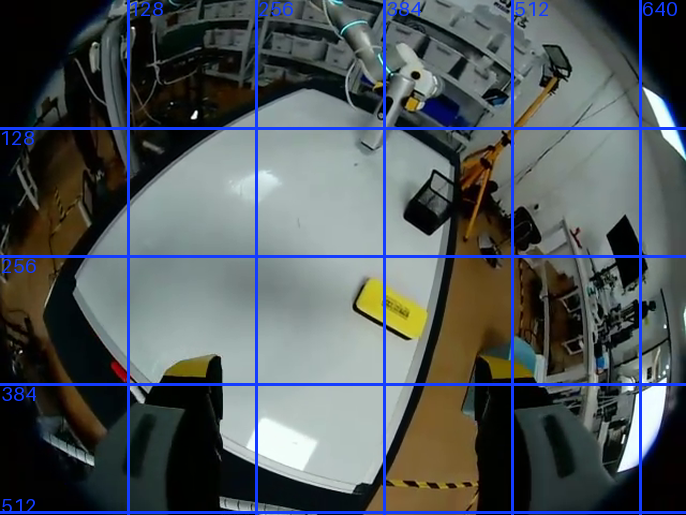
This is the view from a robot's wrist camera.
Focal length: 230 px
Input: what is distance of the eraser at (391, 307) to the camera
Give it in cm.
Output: 31.3
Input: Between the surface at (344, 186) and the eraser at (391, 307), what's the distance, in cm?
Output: 25.5
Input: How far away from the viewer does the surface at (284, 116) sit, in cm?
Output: 49.2
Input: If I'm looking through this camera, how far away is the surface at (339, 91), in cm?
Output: 67.7
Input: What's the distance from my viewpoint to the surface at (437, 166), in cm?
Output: 60.7
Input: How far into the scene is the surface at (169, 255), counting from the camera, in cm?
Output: 26.1
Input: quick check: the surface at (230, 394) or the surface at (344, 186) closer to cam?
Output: surface at (230, 394)
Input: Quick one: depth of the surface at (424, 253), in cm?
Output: 42.0
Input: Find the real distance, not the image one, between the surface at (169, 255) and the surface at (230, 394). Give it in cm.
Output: 21.6
